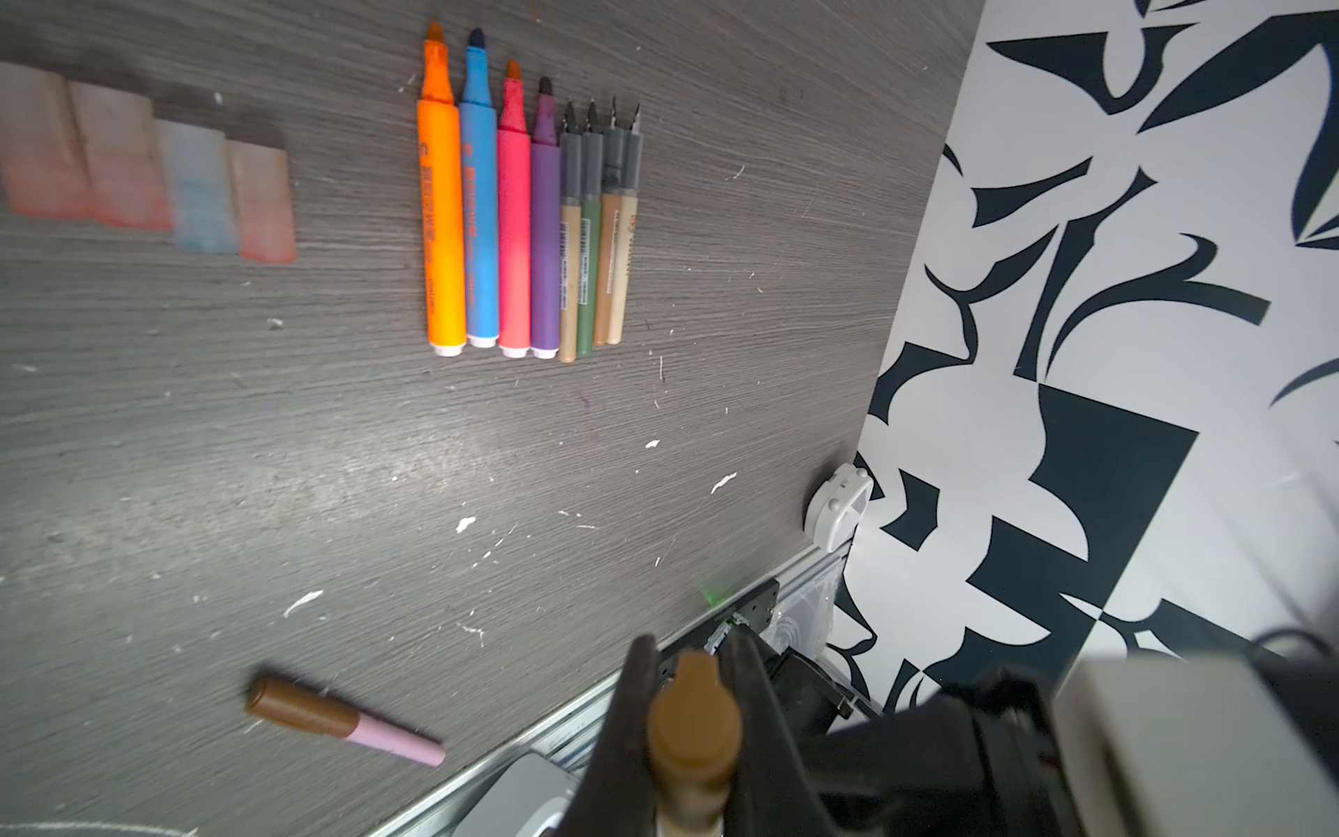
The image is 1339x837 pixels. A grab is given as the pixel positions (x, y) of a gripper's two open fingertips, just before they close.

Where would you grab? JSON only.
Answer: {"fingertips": [[337, 750], [391, 695]]}

